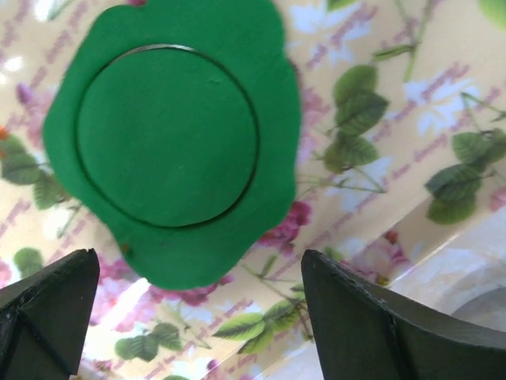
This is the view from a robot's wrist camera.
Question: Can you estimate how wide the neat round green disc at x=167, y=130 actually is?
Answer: about 2.5 in

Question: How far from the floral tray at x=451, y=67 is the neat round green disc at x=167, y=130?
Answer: about 3.7 in

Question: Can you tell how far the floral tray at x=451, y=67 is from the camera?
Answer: about 4.6 in

